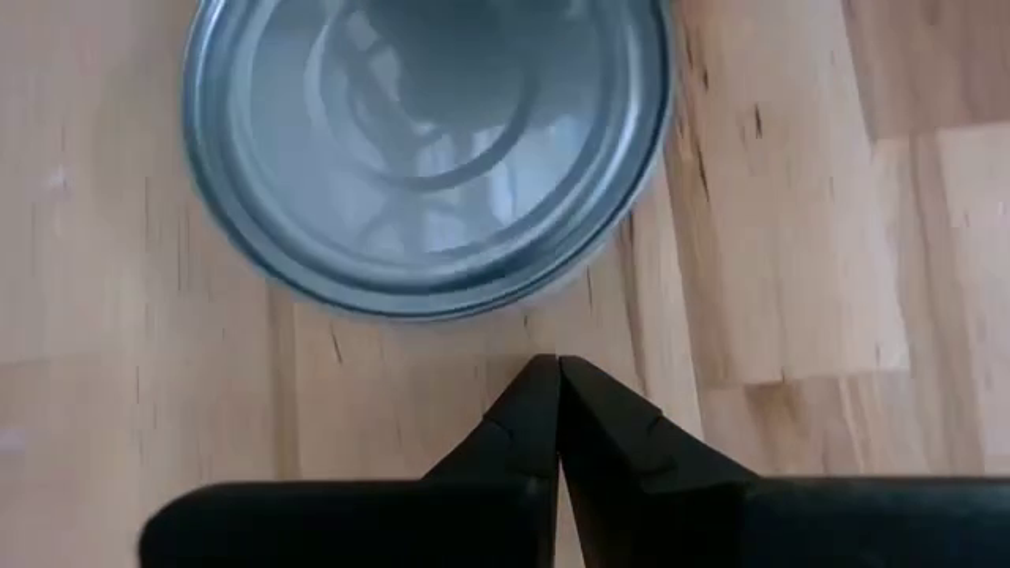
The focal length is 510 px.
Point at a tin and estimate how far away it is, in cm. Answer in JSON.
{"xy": [422, 134], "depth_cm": 10.1}
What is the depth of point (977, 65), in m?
0.11
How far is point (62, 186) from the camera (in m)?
0.12
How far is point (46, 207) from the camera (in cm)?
12.0
